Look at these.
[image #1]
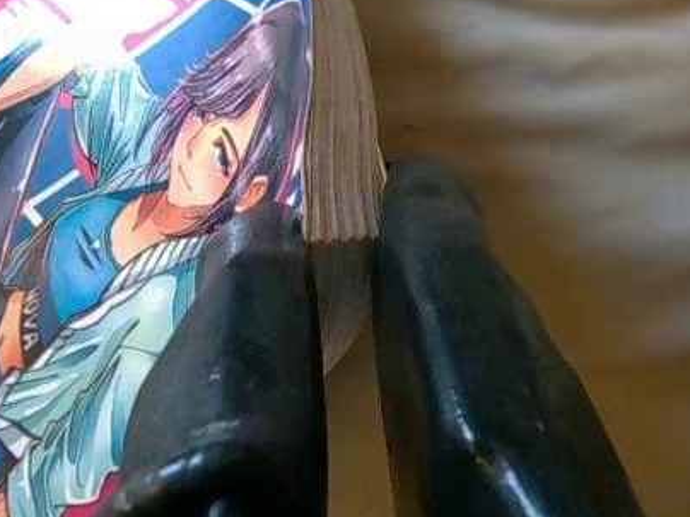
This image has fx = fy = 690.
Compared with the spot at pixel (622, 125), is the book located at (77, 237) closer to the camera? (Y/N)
N

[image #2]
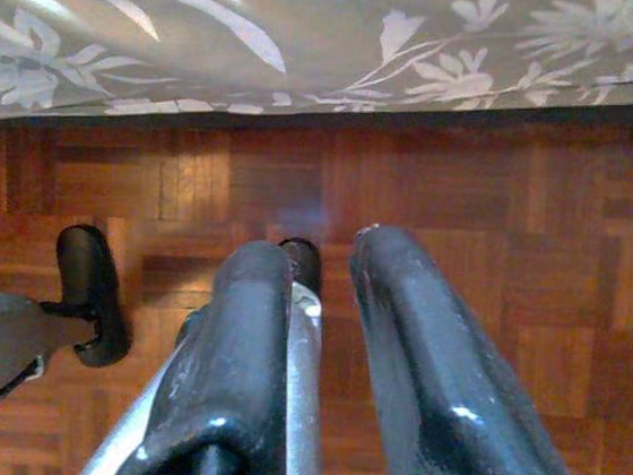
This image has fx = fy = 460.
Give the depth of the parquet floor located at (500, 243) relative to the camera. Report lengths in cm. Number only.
65.1

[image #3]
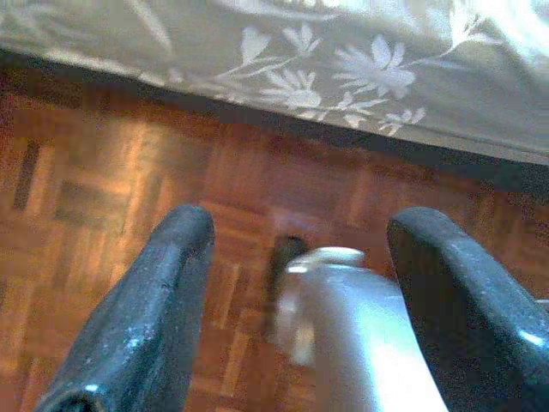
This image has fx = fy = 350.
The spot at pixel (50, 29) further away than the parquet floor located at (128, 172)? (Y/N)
N

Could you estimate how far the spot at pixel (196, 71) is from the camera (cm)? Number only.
39.4

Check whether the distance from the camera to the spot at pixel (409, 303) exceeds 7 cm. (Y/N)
Y

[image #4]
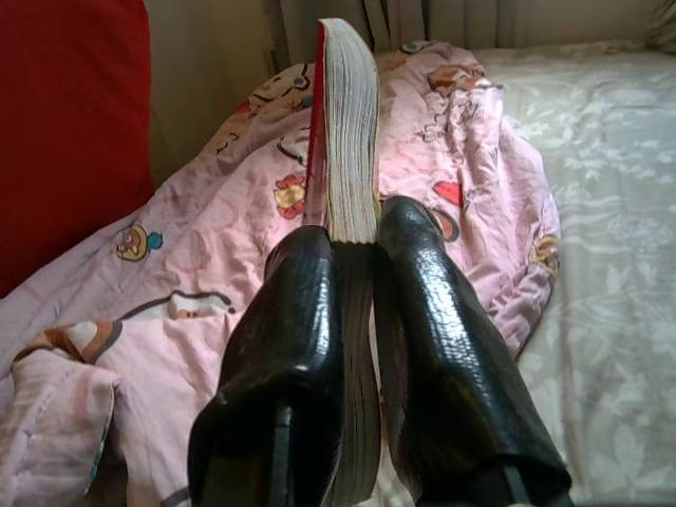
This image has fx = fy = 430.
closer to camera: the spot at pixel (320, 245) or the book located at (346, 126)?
spot at pixel (320, 245)

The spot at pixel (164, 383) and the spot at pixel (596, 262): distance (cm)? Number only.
57.0

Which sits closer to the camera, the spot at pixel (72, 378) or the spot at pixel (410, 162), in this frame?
spot at pixel (72, 378)

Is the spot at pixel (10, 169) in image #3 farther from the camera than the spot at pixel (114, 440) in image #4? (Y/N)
Y

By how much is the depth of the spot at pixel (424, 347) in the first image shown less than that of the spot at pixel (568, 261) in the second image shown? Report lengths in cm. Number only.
58.4

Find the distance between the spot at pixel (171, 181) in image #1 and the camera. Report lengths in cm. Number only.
14.7

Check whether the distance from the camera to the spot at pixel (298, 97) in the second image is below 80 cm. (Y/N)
Y

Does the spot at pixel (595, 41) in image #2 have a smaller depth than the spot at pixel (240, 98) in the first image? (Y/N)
N

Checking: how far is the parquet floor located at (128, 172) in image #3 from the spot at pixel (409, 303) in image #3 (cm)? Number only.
62.8

